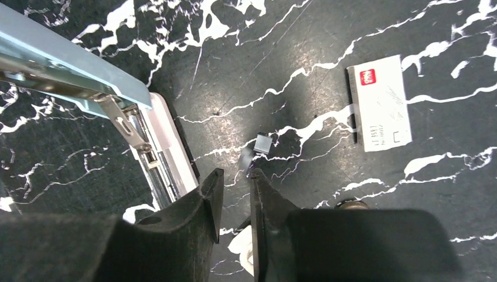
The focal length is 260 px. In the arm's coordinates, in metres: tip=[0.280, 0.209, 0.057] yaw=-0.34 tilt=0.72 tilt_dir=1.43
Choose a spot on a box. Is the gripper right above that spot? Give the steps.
Box: pixel (377, 81)
Where the gripper would land: (247, 157)
Gap right in the picture ≈ 0.081 m
Gap up in the picture ≈ 0.053 m
Picture right, in the arm's axes = (cos(yaw), sin(yaw)) = (cos(-0.34), sin(-0.34)) = (0.943, -0.333)
Picture up, in the arm's axes = (-sin(yaw), cos(yaw)) = (0.333, 0.943)
Move = gap right · picture right + gap up · picture up = 0.081 · (0.943, -0.333) + 0.053 · (0.333, 0.943) = (0.094, 0.023) m
Target = tip + move = (0.280, 0.209) + (0.094, 0.023) = (0.374, 0.232) m
Distance to move = √(0.094² + 0.023²) = 0.097 m
Lined up (within 0.02 m)? 0.097 ≥ 0.02, so no
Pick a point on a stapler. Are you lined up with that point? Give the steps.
Stapler: pixel (47, 64)
Where the gripper would land: (247, 157)
Gap right in the picture ≈ -0.076 m
Gap up in the picture ≈ 0.058 m
Picture right, in the arm's axes = (cos(yaw), sin(yaw)) = (cos(-0.34), sin(-0.34)) = (0.943, -0.333)
Picture up, in the arm's axes = (-sin(yaw), cos(yaw)) = (0.333, 0.943)
Move = gap right · picture right + gap up · picture up = -0.076 · (0.943, -0.333) + 0.058 · (0.333, 0.943) = (-0.052, 0.080) m
Target = tip + move = (0.280, 0.209) + (-0.052, 0.080) = (0.228, 0.289) m
Distance to move = √((-0.052)² + 0.080²) = 0.095 m
Lined up (within 0.02 m)? 0.095 ≥ 0.02, so no
